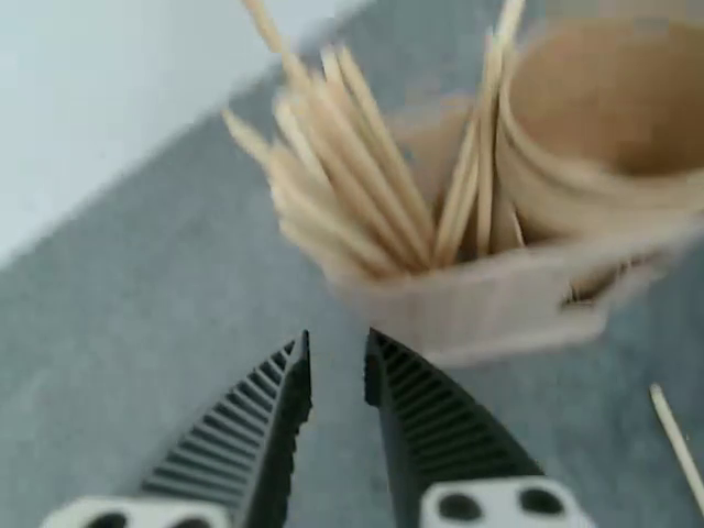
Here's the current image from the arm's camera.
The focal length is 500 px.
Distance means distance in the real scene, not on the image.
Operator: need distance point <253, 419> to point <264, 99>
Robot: They're about 0.377 meters apart.
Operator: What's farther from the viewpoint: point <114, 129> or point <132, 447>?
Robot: Looks like point <114, 129>.
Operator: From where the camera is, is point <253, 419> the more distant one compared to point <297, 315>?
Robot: nope
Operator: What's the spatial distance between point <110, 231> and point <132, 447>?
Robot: Just about 0.173 meters.
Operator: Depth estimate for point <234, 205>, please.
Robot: It's roughly 0.389 meters from the lens.
